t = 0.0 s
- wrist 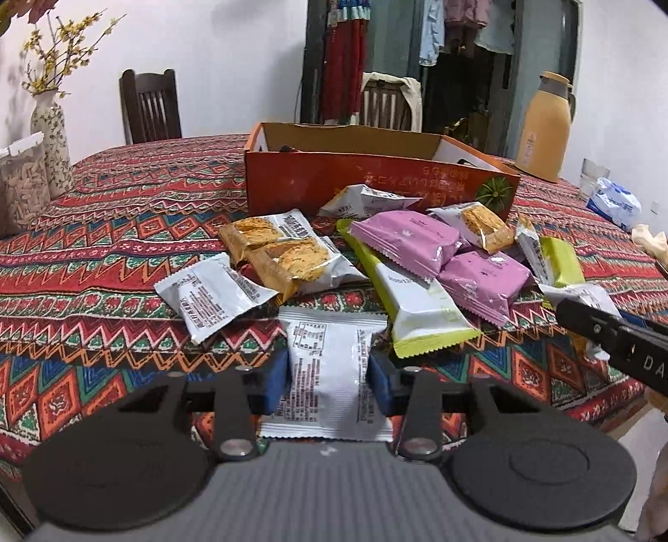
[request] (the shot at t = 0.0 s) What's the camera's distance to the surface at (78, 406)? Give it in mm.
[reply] 120 millimetres.
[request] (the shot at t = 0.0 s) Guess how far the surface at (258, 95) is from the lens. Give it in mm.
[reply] 1715 millimetres.
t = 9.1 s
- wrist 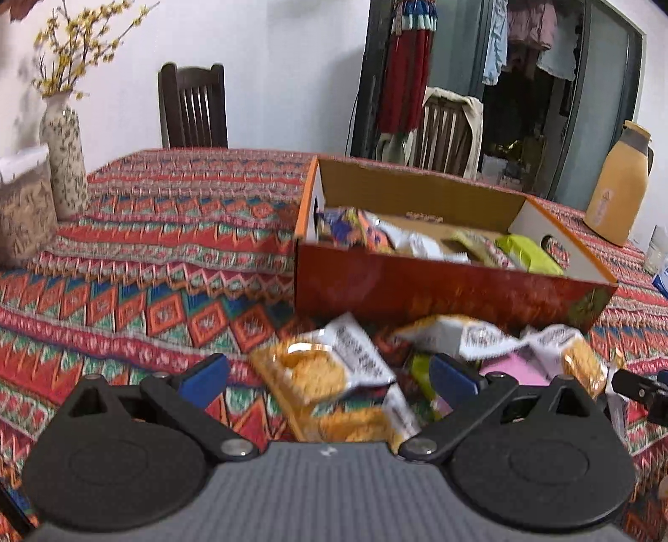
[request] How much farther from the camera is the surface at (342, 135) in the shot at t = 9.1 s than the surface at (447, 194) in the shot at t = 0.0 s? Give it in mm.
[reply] 1502 millimetres.
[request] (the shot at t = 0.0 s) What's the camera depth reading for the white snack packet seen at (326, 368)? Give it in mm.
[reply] 143 millimetres.
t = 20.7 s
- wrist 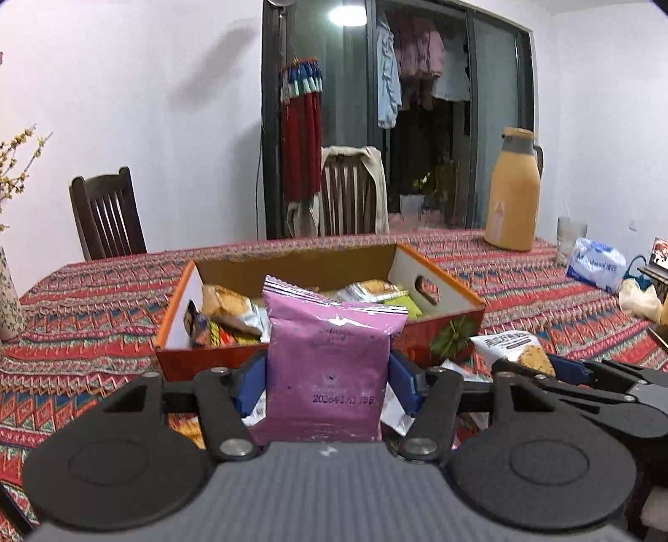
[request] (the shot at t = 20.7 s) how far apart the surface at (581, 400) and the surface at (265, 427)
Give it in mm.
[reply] 164 millimetres.
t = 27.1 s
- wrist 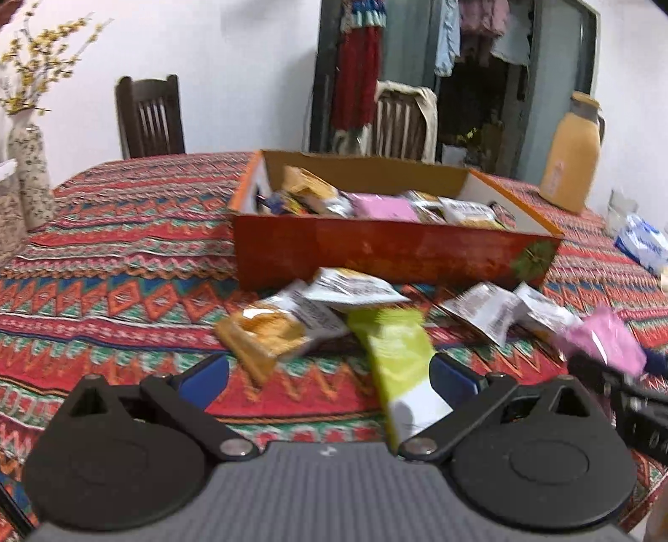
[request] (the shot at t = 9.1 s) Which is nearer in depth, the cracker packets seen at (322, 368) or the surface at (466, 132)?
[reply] The cracker packets seen at (322, 368).
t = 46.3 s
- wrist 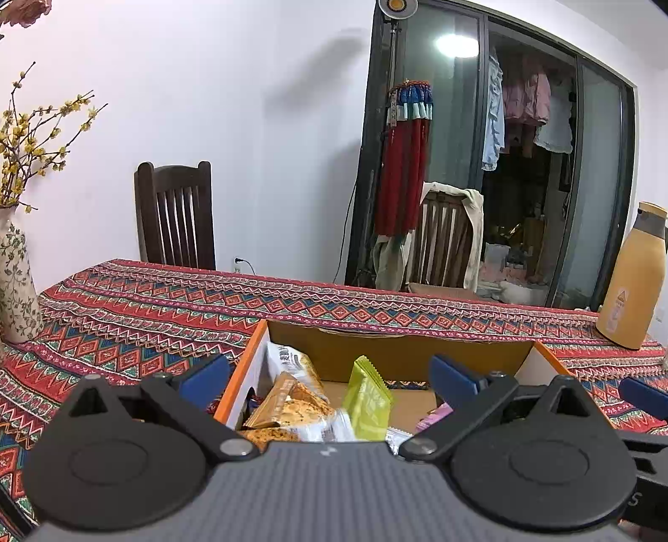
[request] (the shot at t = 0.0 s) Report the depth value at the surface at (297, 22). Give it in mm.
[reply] 1515 millimetres.
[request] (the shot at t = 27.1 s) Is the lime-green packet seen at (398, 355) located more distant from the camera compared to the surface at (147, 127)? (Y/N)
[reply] N.
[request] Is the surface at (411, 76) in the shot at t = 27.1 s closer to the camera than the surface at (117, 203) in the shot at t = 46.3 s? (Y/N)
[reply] N.
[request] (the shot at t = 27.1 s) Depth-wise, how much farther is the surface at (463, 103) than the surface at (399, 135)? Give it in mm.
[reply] 1536 millimetres.
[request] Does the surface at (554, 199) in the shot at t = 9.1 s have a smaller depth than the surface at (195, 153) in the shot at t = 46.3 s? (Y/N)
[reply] N.
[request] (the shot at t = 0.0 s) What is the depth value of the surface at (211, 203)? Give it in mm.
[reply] 343 millimetres.
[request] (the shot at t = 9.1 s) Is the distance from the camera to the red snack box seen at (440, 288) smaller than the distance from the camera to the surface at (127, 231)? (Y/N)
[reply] Y.
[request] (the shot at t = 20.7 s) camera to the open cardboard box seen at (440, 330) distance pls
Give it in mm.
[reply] 296 millimetres.
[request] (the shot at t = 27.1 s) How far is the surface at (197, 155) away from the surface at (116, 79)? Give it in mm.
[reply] 394 millimetres.
